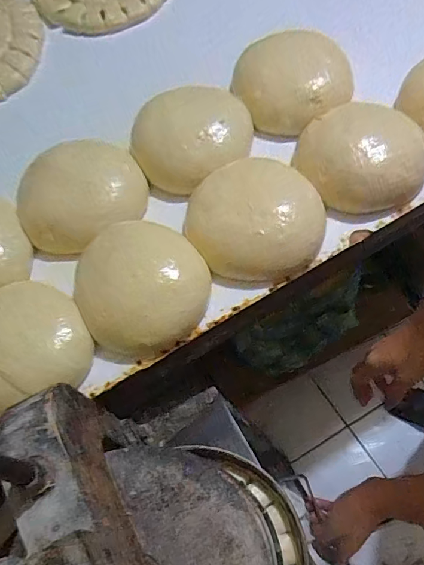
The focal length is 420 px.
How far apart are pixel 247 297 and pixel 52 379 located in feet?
0.991

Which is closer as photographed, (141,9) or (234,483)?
(234,483)

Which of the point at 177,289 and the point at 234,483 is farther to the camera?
the point at 177,289

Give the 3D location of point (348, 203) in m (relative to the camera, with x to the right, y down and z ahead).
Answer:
(0.218, -0.105, 0.707)

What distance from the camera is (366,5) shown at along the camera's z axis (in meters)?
1.308

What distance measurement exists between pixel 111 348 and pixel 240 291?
8.25 inches

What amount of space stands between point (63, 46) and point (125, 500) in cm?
94.6

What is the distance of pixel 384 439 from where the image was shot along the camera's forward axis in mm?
1235

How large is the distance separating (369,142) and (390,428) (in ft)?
3.024

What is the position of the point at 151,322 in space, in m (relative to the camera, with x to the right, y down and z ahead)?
(-0.082, 0.069, 0.616)

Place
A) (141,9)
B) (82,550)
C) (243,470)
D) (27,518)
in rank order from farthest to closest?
(141,9), (243,470), (27,518), (82,550)

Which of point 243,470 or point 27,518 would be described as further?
point 243,470

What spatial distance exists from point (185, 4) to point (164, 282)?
2.355 feet

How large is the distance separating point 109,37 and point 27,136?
0.897ft

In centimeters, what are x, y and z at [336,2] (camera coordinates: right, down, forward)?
(32.4, -63.6, 127.1)

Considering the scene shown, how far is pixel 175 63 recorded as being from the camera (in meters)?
1.214

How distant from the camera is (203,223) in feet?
2.241

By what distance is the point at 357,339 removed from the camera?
3.836 feet

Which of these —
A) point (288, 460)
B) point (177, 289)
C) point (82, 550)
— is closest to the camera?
point (82, 550)

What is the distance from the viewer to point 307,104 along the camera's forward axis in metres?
0.828

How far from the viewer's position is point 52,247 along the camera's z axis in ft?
2.499

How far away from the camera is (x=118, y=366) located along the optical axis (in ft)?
2.042

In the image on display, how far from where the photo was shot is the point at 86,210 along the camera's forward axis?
746mm
